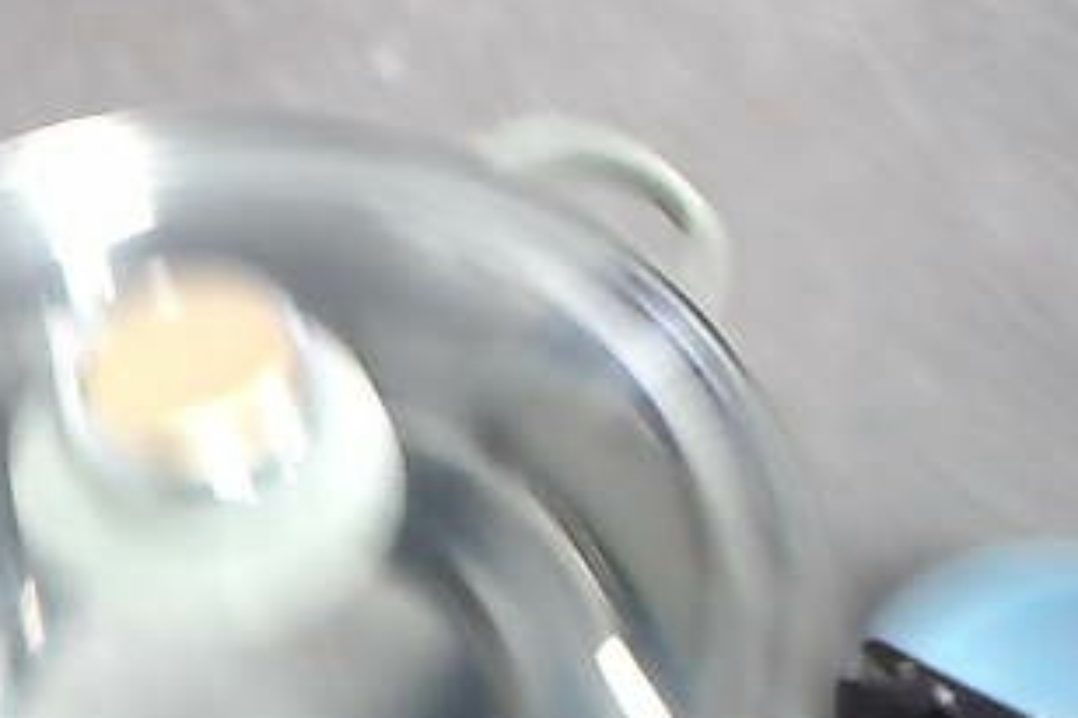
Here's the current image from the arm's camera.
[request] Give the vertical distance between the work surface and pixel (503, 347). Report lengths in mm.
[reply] It's 108 millimetres up.
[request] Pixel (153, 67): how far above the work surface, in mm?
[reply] It's 0 millimetres up.
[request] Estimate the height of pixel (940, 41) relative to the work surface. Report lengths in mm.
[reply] It's 0 millimetres up.
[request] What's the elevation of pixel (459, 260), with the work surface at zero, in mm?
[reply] Its height is 125 millimetres.
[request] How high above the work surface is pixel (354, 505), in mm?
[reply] Its height is 158 millimetres.
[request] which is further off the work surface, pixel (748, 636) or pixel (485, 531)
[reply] It's pixel (748, 636).
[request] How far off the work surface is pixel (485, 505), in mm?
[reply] Its height is 58 millimetres.
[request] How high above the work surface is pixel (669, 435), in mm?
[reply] Its height is 118 millimetres.
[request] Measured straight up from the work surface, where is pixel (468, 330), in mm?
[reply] It's 110 millimetres up.
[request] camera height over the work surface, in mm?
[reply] The camera is at 419 millimetres.
